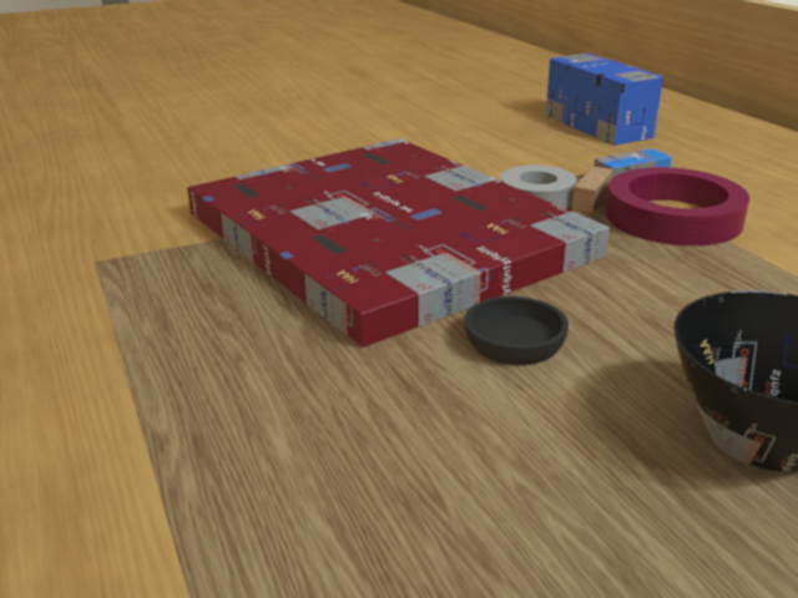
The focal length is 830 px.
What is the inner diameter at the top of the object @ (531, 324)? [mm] 55 mm
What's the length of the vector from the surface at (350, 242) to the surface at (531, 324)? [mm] 140 mm
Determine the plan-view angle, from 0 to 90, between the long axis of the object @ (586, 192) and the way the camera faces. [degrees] 28 deg
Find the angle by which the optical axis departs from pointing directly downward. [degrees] 61 deg
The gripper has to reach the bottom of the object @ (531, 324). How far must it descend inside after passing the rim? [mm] 11 mm
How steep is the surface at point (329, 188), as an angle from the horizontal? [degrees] 0 deg
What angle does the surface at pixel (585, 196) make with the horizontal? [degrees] 90 deg
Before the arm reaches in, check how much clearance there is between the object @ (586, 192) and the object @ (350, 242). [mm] 44 mm
